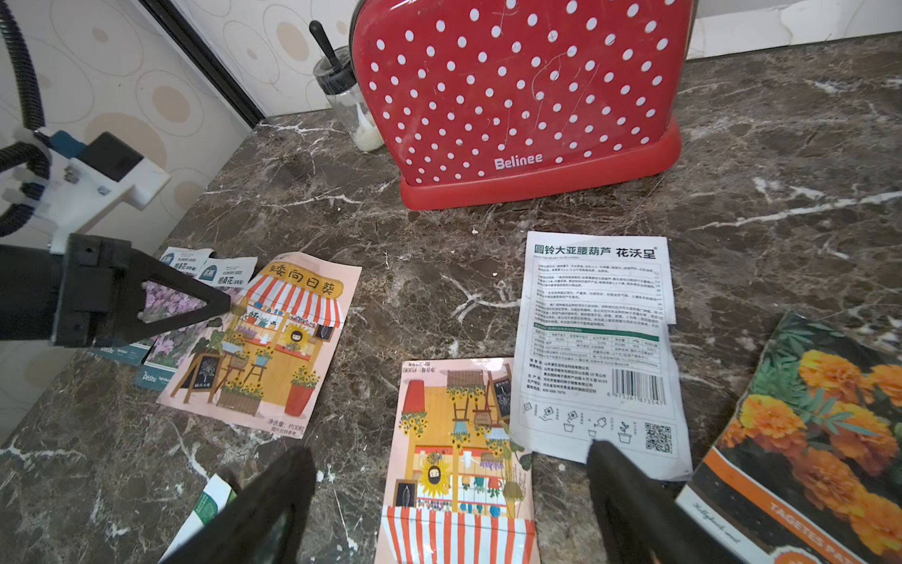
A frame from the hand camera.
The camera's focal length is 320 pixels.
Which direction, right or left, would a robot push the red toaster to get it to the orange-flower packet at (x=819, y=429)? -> right
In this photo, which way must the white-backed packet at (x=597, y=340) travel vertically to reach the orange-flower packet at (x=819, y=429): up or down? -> down
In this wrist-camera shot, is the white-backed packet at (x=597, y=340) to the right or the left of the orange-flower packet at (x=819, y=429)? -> left
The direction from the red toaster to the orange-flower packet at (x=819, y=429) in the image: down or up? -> down
